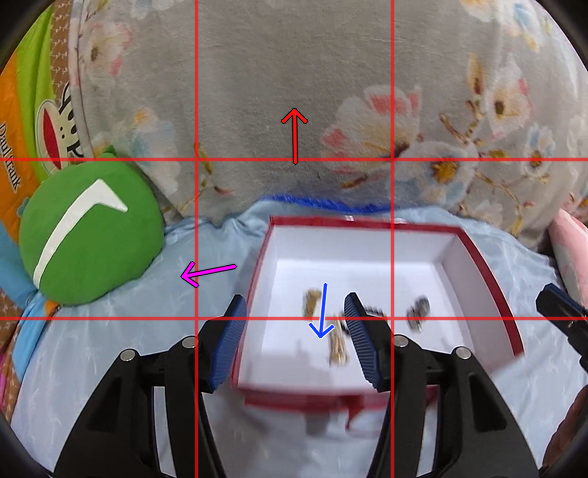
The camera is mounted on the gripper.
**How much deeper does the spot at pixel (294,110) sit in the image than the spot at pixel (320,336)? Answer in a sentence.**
The extra depth of the spot at pixel (294,110) over the spot at pixel (320,336) is 47 millimeters.

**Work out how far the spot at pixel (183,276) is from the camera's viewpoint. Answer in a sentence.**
The estimated depth of the spot at pixel (183,276) from the camera is 344 millimeters.

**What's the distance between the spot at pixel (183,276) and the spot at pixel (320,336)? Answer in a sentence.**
The spot at pixel (183,276) and the spot at pixel (320,336) sit about 239 millimeters from each other.

